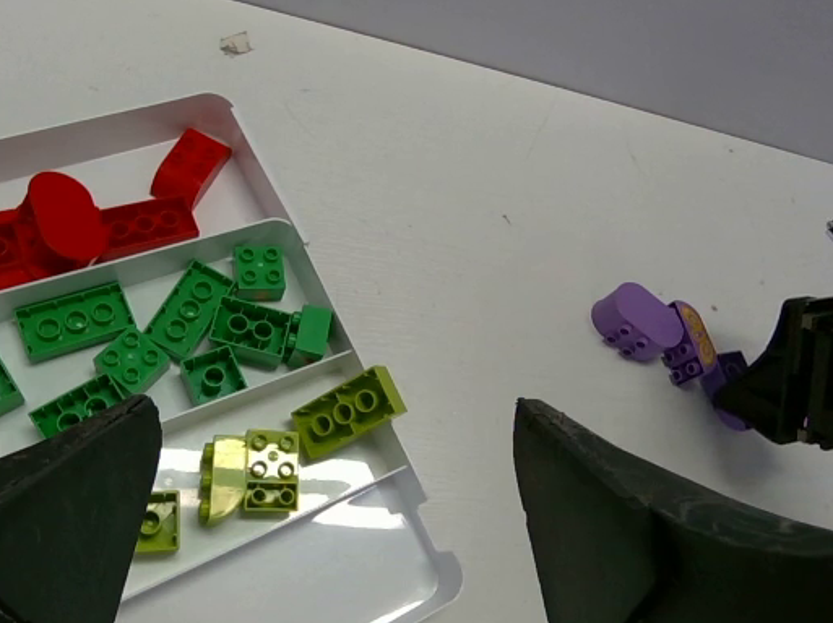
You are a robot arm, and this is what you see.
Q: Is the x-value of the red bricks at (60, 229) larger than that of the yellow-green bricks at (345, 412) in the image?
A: no
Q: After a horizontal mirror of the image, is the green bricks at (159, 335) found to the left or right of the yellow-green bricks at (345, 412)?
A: right
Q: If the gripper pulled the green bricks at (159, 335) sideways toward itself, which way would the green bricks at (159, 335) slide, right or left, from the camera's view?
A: right
